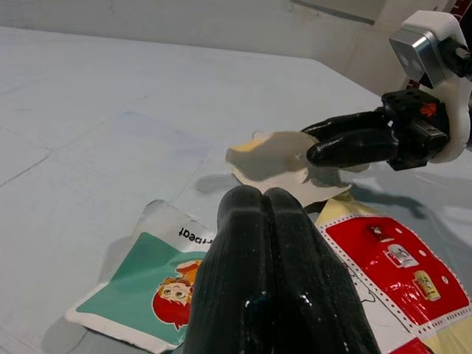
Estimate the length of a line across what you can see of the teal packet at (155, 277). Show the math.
Physical span ≈ 7.9 cm
Opposite edges: (116, 338), (193, 220)
Apparent span = √((193 - 116)² + (338 - 220)²) = 141 px
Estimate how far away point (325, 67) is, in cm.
81.7
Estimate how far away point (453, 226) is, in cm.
29.1
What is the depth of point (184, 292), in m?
0.149
